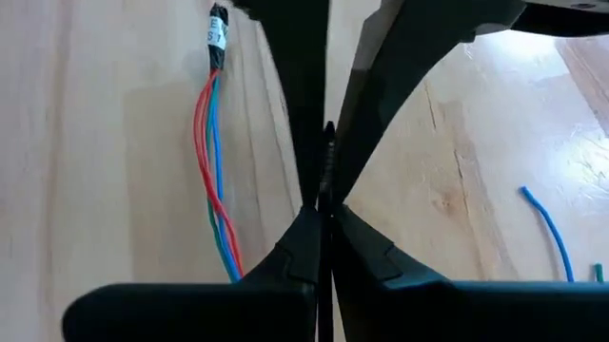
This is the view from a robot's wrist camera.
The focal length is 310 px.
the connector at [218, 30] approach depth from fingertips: 10.3 cm
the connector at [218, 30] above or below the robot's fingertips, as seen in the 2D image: above
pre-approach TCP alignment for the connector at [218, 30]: 6.1 cm to the left and 6.9 cm up
